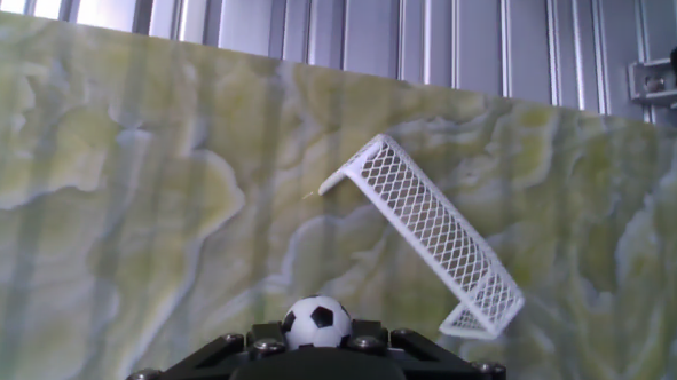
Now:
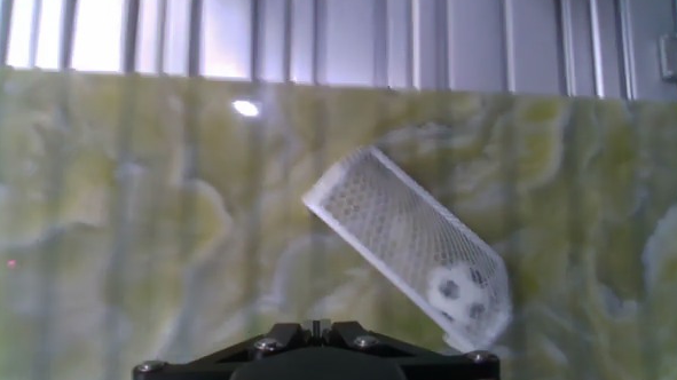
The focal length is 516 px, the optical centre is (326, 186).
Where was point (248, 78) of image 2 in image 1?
[266, 56]
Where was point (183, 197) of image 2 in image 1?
[192, 168]
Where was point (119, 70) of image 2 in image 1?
[130, 31]
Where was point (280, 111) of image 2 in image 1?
[297, 91]
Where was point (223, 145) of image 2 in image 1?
[237, 119]
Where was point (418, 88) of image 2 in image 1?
[429, 84]
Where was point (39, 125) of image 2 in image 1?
[33, 78]
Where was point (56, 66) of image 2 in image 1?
[57, 19]
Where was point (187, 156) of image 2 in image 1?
[198, 126]
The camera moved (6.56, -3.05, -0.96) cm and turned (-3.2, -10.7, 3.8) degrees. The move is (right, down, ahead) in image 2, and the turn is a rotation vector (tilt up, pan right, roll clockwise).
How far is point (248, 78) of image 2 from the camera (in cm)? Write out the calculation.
Match in image 1: (266, 56)
Lens distortion: small
With the camera's turn undone = (266, 56) rotated by (3.2, 10.7, -3.8) degrees = (353, 27)
Parallax in x = 353 - 248 = 105 px
Pixels from centre = 353 - 326 = 27 px
Depth = (focal length * move right - pixels from centre * move ahead) / parallax = (516 * 6.56 - 27 * (-0.96)) / 105 = (3384.96 - (-25.92)) / 105 = 3410.88 / 105 = 32.5 cm
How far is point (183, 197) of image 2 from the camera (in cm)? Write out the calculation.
Match in image 1: (192, 168)
Lens distortion: small
With the camera's turn undone = (192, 168) rotated by (3.2, 10.7, -3.8) degrees = (289, 146)
Parallax in x = 289 - 183 = 106 px
Pixels from centre = 289 - 326 = -37 px
Depth = (focal length * move right - pixels from centre * move ahead) / parallax = (516 * 6.56 - (-37) * (-0.96)) / 106 = (3384.96 - 35.52) / 106 = 3349.44 / 106 = 31.6 cm
